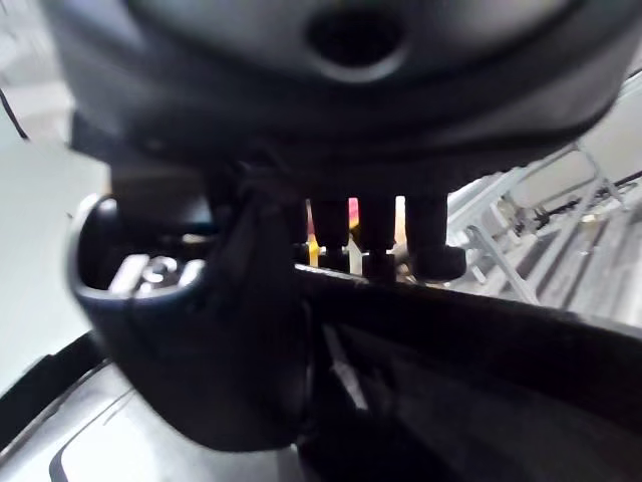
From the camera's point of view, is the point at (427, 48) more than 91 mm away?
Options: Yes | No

No

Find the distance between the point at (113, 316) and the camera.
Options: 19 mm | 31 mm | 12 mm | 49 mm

49 mm

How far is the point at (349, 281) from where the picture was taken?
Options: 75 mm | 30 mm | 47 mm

75 mm

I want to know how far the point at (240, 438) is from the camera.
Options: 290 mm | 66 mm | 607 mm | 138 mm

66 mm

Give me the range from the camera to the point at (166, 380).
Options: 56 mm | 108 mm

56 mm

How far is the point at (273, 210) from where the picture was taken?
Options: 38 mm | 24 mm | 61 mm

61 mm

